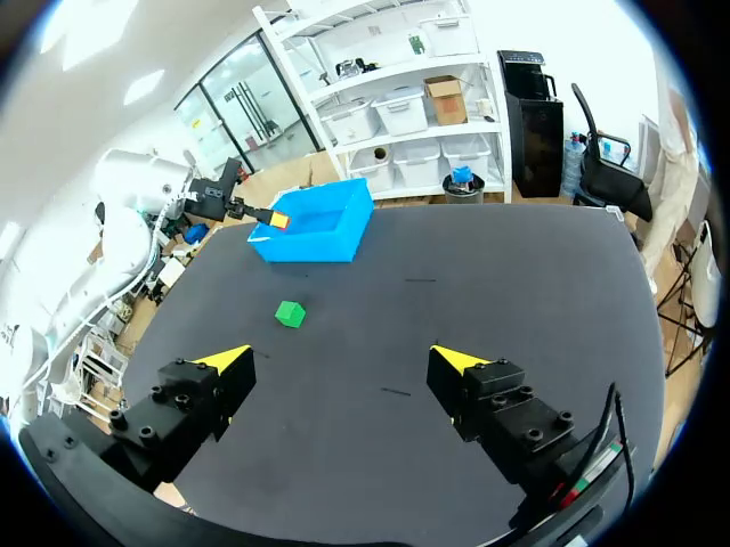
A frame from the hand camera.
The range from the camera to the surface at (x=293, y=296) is 41.2cm.
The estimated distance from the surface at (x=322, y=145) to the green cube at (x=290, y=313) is 359.2cm.
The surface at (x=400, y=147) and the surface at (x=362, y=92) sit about 57.4cm from each other.
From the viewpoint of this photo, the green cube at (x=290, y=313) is 34.7cm away.
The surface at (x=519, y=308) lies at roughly 24.4cm from the camera.
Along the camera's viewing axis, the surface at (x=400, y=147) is 145.2cm out.
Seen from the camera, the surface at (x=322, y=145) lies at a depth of 335.9cm.
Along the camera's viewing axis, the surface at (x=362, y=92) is 147.9cm out.
